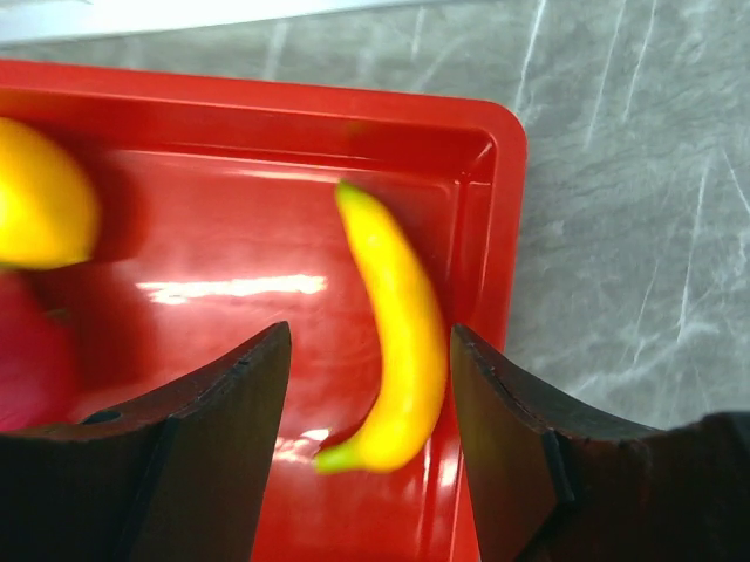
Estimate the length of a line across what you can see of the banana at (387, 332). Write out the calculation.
Physical size ~ 13.3 cm
Edge pixels: (376, 471), (396, 223)
Apparent size = sqrt((396 - 376)**2 + (471 - 223)**2) = 249 px
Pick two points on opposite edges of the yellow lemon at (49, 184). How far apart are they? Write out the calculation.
Physical size ~ 6.6 cm
Edge pixels: (49, 139), (49, 268)
Apparent size = 268 - 139 = 129 px
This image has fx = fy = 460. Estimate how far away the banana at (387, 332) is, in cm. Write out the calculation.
Distance = focal length * physical size / apparent size = 460 * 13.3 / 249 = 24.6 cm
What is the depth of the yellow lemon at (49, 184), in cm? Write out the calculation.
Distance = focal length * physical size / apparent size = 460 * 6.6 / 129 = 23.5 cm
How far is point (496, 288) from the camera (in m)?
0.193
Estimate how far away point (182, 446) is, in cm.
7.3
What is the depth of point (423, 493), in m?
0.271
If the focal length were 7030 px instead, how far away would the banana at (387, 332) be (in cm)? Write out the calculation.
Distance = focal length * physical size / apparent size = 7030 * 13.3 / 249 = 375.5 cm
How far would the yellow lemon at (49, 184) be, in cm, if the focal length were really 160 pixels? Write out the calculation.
Distance = focal length * physical size / apparent size = 160 * 6.6 / 129 = 8.2 cm
